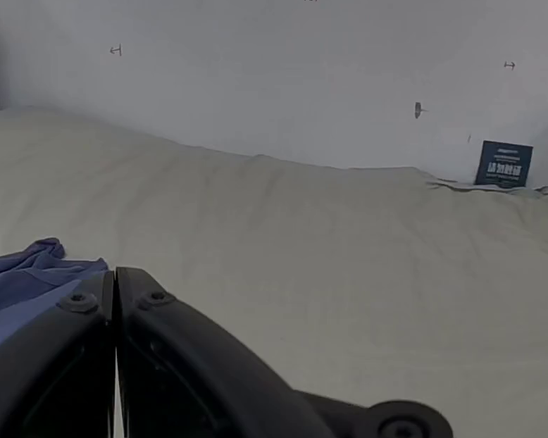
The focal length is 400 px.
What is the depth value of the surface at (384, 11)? roughly 1014 mm
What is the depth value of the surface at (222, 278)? roughly 651 mm
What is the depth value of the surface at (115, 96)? roughly 1259 mm
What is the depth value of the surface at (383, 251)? roughly 811 mm
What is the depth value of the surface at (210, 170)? roughly 1107 mm
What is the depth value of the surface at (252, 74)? roughly 1147 mm
